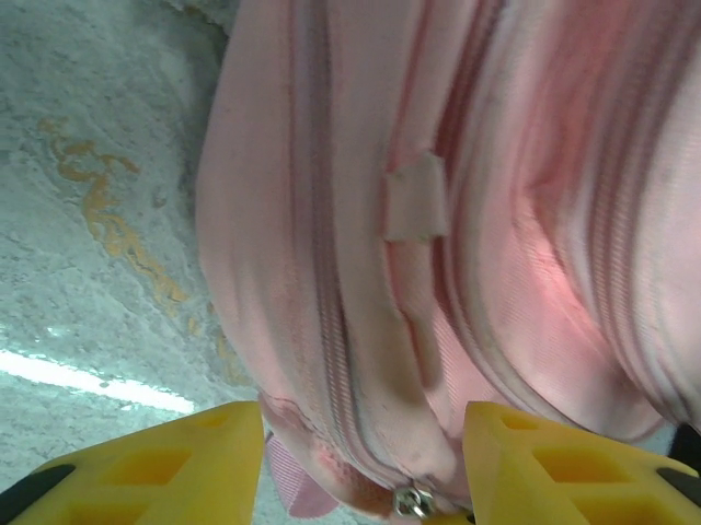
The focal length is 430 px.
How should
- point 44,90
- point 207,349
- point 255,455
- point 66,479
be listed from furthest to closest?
point 207,349, point 44,90, point 255,455, point 66,479

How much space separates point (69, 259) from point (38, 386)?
0.044 metres

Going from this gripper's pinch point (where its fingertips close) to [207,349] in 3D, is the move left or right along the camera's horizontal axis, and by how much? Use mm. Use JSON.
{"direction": "left", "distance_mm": 61}

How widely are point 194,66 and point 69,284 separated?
0.079 metres

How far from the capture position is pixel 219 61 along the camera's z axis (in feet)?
0.451

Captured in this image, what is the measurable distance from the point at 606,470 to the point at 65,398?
0.158 meters

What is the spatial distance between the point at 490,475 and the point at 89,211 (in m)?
0.129

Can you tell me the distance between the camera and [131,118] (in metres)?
0.128

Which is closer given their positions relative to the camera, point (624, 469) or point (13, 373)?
point (624, 469)

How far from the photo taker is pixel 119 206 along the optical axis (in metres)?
0.134

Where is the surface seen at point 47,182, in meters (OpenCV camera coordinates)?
(-0.087, -0.023, 0.120)

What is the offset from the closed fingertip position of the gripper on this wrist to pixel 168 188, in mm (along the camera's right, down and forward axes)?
(-63, -60, 48)

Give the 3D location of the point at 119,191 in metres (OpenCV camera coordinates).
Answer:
(-0.073, -0.022, 0.132)

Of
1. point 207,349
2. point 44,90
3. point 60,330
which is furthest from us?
point 207,349

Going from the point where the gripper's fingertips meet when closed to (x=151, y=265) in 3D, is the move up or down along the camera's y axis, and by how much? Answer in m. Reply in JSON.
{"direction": "up", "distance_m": 0.034}

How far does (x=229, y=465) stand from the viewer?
7.3 centimetres

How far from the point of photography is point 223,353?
0.582ft

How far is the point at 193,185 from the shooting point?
5.75 inches

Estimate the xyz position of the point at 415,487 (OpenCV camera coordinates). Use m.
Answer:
(0.018, 0.066, 0.125)

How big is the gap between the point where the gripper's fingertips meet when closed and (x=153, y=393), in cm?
10.7

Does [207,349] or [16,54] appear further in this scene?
[207,349]

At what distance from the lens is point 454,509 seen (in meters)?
0.139

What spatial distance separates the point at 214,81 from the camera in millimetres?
138

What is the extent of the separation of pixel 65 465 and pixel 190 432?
0.018 metres

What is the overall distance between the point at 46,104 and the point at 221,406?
0.311ft

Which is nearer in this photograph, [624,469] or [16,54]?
[624,469]

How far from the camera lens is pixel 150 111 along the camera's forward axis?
0.426 feet
